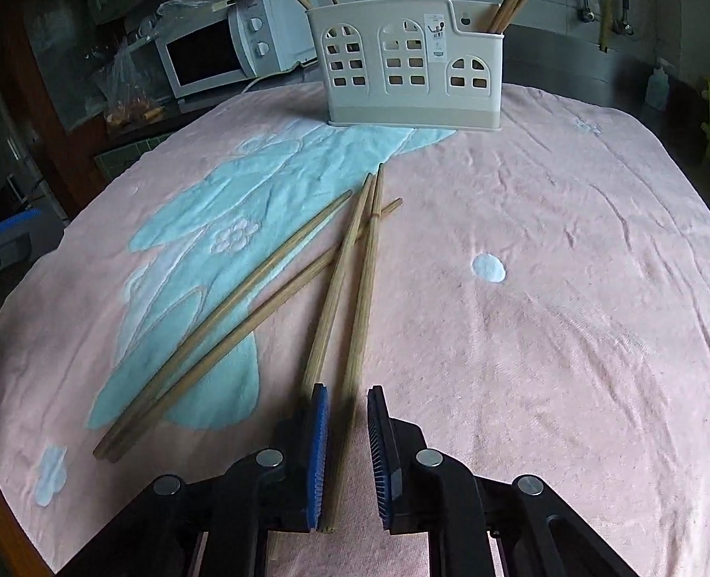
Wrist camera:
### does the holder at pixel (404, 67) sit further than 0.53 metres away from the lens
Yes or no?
no

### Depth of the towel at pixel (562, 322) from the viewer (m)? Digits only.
0.145

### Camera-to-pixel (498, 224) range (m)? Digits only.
0.200

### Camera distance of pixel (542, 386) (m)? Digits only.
0.126

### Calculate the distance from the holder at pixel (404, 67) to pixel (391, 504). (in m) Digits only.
0.346

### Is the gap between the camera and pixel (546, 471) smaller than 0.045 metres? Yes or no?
no

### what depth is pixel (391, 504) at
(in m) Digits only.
0.062

